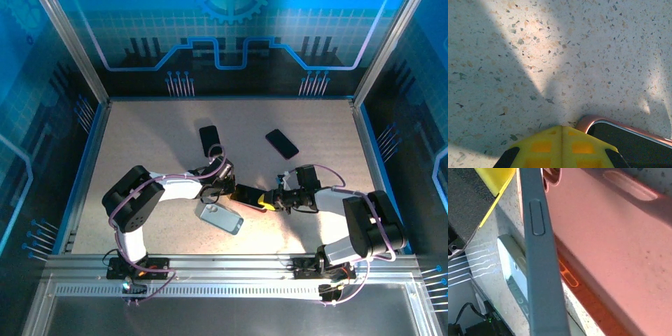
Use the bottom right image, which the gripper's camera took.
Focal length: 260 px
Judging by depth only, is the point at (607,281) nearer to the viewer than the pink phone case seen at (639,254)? No.
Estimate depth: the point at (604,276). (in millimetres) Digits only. 114
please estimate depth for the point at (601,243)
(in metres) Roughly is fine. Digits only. 0.11
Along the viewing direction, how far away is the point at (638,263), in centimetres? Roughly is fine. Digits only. 9
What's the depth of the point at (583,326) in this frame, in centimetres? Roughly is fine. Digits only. 17
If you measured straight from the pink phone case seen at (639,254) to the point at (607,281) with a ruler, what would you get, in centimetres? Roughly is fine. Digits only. 3
